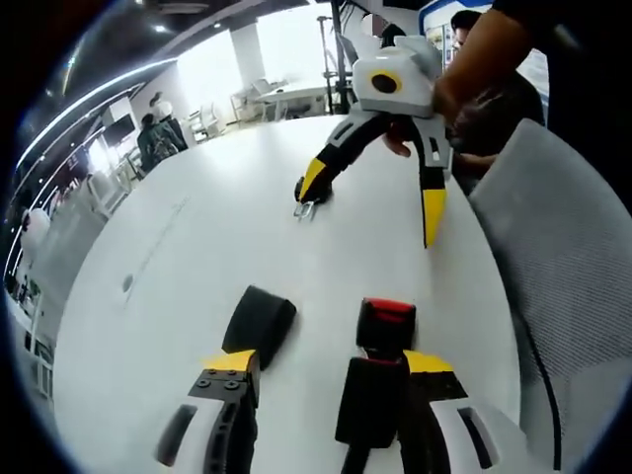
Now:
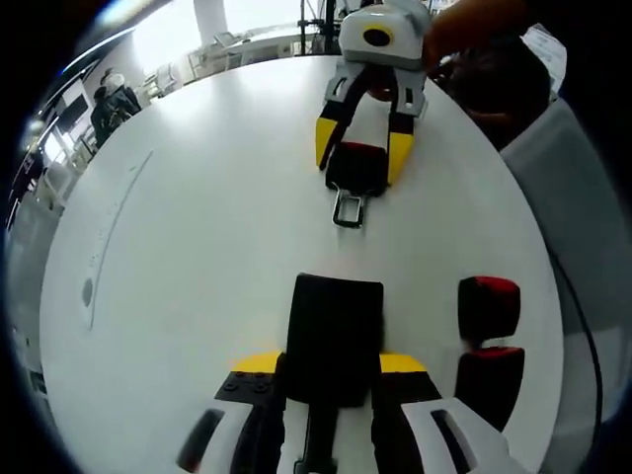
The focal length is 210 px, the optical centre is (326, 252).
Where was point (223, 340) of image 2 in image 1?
[210, 318]
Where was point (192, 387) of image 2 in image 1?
[183, 345]
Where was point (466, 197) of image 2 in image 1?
[403, 240]
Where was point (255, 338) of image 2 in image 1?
[226, 319]
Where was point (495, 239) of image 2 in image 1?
[424, 274]
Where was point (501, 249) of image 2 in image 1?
[429, 282]
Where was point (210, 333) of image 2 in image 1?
[204, 314]
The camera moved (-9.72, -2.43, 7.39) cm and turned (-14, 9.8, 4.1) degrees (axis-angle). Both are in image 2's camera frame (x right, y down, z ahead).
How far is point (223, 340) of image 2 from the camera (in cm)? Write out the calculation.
In image 1: (210, 318)
Lens distortion: too large to triangulate
Depth ≈ 12.9 cm
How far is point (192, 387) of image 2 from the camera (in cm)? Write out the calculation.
In image 1: (183, 345)
Lens distortion: too large to triangulate
Depth ≈ 11.2 cm
